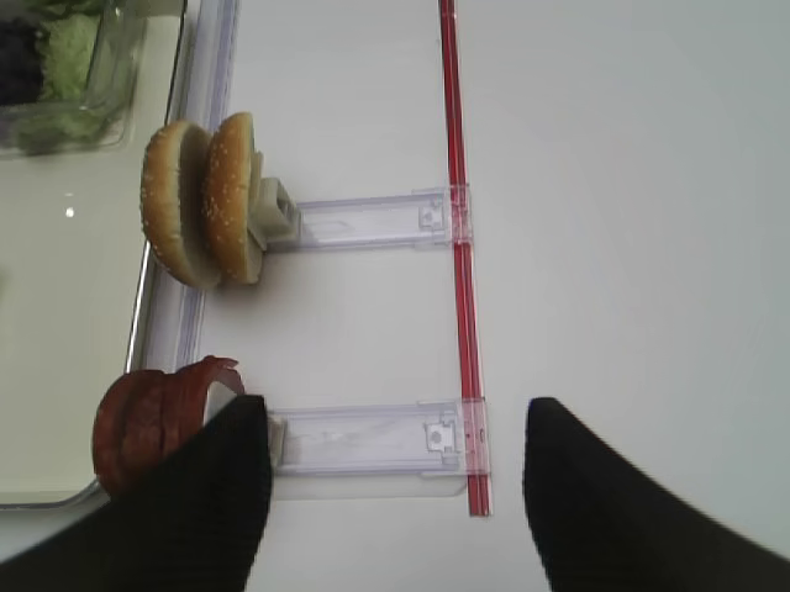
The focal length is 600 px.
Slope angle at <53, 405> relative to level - 1°
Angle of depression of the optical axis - 67°
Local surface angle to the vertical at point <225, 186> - 57°
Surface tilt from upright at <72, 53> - 80°
